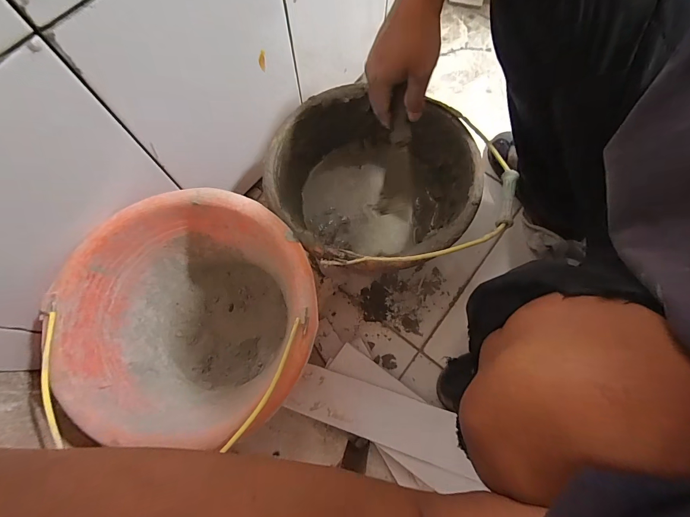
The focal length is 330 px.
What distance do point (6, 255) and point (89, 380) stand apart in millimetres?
186

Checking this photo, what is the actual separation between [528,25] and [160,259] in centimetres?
53.1

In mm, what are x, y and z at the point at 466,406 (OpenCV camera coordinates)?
(75, 92, 206)

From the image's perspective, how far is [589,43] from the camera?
34.7 cm

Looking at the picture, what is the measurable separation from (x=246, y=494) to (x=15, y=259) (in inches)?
17.24

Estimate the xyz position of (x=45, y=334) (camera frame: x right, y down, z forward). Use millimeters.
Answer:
(-312, 80, 348)

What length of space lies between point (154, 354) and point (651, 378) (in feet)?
1.768

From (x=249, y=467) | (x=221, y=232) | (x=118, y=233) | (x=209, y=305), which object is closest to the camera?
(x=249, y=467)

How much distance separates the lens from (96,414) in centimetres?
34.7

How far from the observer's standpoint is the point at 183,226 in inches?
17.40

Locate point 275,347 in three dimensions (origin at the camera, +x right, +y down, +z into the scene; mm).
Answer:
(-107, 136, 510)

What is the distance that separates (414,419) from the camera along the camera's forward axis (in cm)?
48.5

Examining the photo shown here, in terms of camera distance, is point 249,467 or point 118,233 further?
point 118,233

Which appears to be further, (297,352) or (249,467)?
(297,352)

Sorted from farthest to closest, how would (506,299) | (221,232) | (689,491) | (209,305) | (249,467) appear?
1. (209,305)
2. (221,232)
3. (506,299)
4. (249,467)
5. (689,491)

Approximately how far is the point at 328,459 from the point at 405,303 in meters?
0.268

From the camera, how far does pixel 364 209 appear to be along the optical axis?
1.701 feet

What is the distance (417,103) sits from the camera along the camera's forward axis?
366mm

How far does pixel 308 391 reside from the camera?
19.05 inches

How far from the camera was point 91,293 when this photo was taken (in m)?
0.396

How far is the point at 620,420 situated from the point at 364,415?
1.281ft

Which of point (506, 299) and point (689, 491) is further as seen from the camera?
point (506, 299)

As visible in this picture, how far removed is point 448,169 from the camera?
0.484 m
